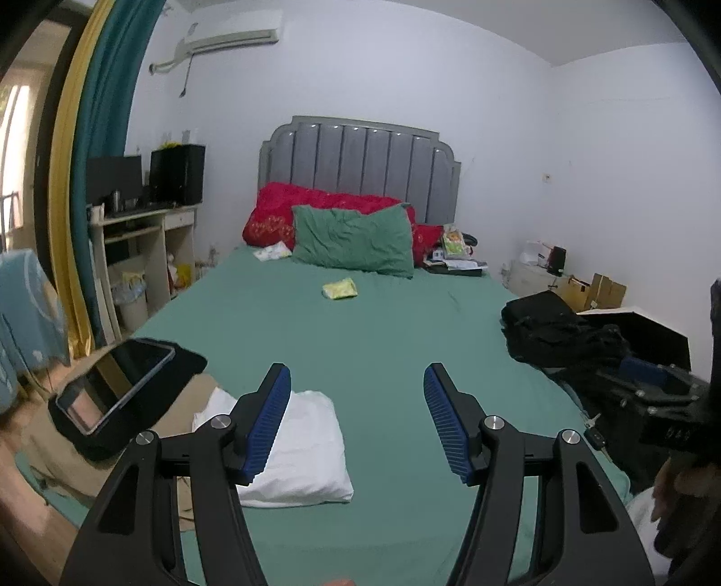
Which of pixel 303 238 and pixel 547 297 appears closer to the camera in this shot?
pixel 547 297

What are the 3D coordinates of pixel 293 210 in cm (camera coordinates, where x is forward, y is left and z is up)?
(146.9, 35.4, 46.8)

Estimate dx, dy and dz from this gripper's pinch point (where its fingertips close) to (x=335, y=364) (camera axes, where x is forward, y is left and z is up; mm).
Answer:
(482, 48, -122)

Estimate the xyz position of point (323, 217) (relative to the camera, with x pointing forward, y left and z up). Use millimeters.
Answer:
(1398, 174, 404)

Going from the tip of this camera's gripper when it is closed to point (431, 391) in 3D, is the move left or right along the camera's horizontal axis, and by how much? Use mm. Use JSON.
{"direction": "right", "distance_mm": 34}

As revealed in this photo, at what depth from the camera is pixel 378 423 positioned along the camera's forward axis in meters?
0.457

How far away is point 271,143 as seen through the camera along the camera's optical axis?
1654 millimetres

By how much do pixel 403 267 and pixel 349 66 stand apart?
5.040 feet

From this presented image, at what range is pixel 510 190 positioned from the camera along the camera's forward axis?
1.933 m

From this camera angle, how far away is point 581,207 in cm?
195.1

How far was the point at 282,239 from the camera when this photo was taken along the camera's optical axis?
1465 mm

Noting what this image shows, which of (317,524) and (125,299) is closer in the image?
(317,524)

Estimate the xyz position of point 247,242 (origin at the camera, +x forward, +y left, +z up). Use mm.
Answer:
(1486, 630, 299)

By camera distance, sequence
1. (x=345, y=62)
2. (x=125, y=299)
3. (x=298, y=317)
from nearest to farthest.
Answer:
(x=298, y=317)
(x=125, y=299)
(x=345, y=62)

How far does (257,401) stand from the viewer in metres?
0.093

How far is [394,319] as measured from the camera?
85.3 cm

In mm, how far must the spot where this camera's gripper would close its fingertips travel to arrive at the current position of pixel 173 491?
99

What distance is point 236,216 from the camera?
1.841 meters

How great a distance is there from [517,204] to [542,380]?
192.1 cm

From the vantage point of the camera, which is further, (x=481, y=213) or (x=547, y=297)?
(x=481, y=213)

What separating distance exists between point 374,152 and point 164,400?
185.6 cm

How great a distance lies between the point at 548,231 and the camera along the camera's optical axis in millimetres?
2079

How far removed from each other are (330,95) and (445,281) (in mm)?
1486

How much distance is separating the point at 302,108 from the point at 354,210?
0.935 metres

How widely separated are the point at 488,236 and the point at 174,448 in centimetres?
238.3

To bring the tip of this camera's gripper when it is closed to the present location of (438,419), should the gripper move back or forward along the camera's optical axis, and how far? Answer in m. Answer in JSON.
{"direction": "back", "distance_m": 0.025}

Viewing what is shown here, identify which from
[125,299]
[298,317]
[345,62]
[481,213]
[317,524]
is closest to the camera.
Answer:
[317,524]
